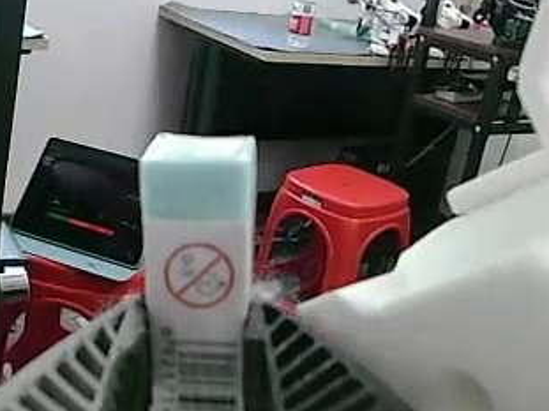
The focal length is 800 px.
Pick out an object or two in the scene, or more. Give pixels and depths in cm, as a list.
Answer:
- box [198, 392]: 13.1 cm

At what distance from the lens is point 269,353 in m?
0.12

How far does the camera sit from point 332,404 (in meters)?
0.11

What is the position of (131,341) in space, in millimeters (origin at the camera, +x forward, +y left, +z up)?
(121, 22, -21)

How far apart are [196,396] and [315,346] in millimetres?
24

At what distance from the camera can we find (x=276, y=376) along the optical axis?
0.372 ft

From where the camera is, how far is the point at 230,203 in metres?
0.12

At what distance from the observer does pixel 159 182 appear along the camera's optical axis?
12.1 centimetres

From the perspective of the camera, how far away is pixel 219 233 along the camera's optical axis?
0.12 m

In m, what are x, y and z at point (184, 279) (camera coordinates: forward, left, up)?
(0.126, 0.014, -0.012)

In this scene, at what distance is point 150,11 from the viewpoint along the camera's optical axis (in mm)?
2462

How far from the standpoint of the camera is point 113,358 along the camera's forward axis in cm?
11.4
